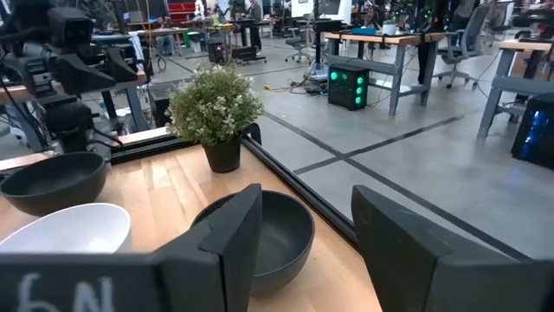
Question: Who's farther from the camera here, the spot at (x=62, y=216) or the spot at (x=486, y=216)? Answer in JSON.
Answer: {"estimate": "spot at (x=486, y=216)"}

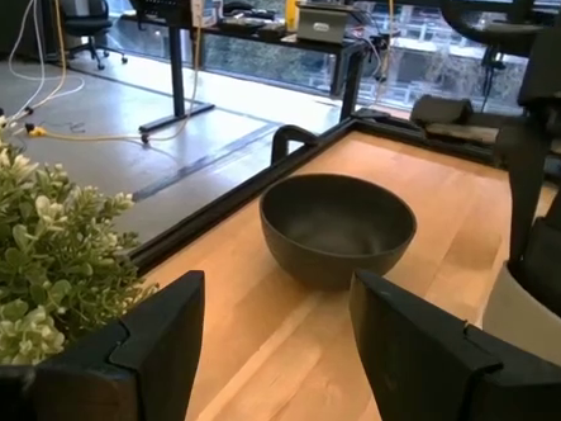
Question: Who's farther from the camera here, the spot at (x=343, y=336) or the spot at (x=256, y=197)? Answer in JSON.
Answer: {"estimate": "spot at (x=256, y=197)"}

